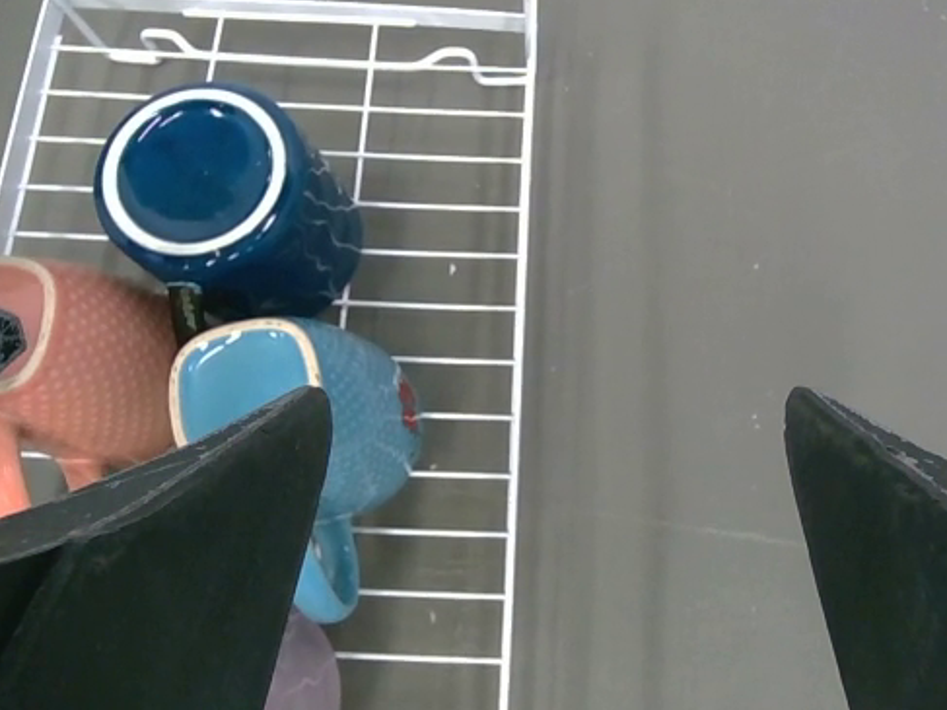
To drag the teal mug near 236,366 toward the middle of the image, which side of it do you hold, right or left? right
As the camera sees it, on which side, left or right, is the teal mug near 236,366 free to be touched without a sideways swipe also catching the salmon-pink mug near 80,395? right
